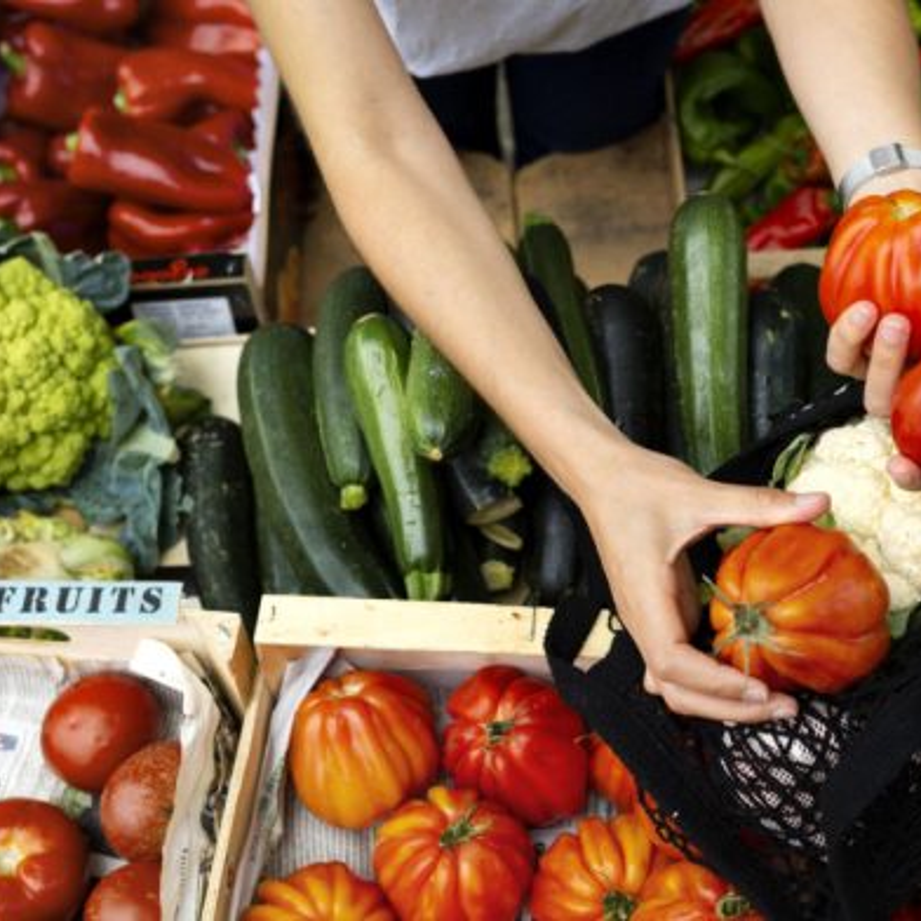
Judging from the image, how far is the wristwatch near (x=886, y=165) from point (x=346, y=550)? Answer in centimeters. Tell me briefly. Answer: The direct distance between the wristwatch near (x=886, y=165) and point (x=346, y=550) works out to 40.9 cm.
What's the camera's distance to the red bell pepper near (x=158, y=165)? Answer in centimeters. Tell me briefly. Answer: From the viewpoint of this photo, the red bell pepper near (x=158, y=165) is 141.8 cm away.
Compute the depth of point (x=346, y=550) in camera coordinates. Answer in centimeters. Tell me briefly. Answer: Point (x=346, y=550) is at a depth of 105.5 cm.
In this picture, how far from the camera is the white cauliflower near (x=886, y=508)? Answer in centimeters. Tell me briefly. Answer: From the viewpoint of this photo, the white cauliflower near (x=886, y=508) is 81.0 cm away.
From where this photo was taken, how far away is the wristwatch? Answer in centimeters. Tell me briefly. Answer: The depth of the wristwatch is 90.6 cm.
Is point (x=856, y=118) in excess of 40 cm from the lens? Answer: yes
